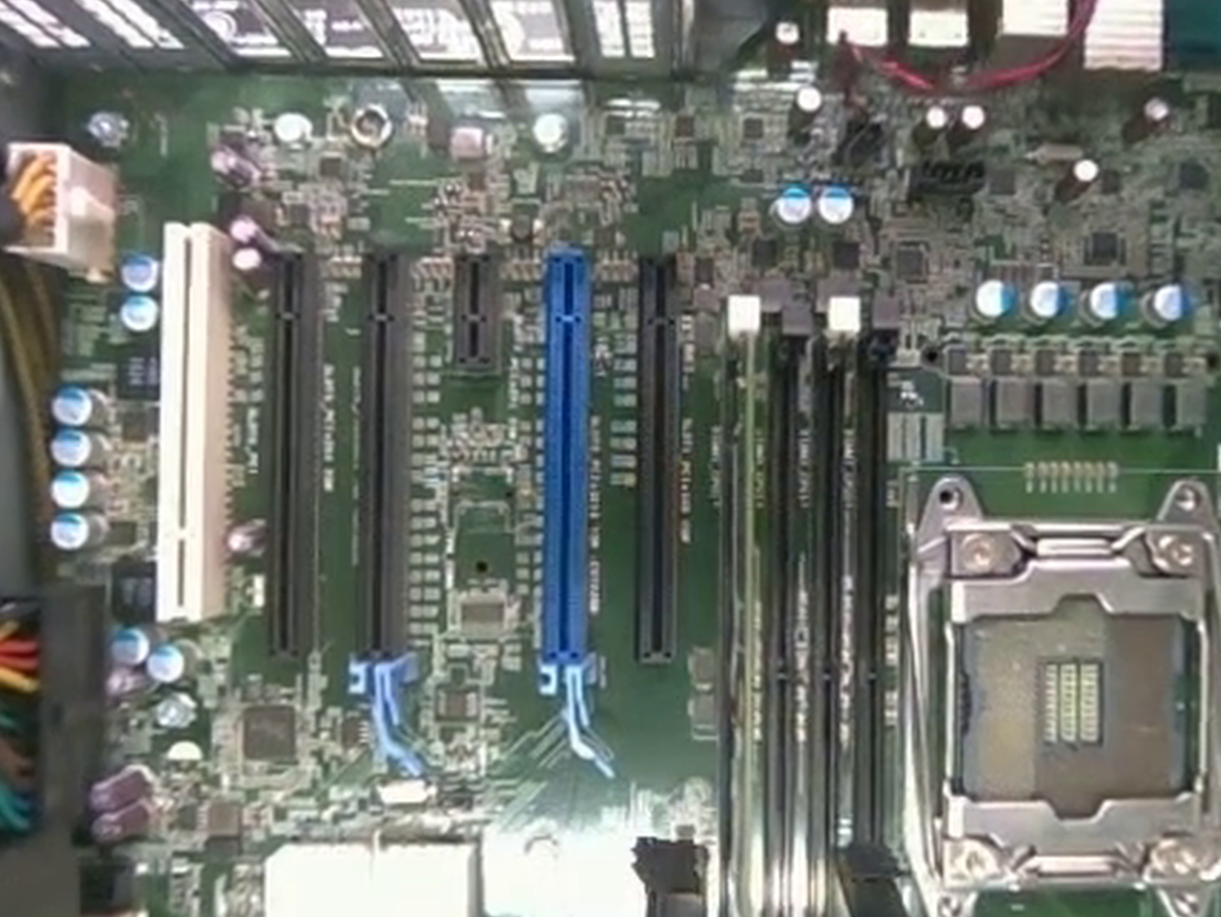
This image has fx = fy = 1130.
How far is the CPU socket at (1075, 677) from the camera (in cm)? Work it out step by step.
Real size ≈ 8.3 cm
Opposite edges: (1072, 522), (1080, 886)
Size in the image = √((1080 − 1072)² + (886 − 522)²) = 364 px
Distance from the camera = focal length × real size ÷ size in the image = 1130 × 8.3 ÷ 364 = 25.8 cm
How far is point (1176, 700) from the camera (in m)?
0.261
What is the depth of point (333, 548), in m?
0.257
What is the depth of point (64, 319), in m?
0.256
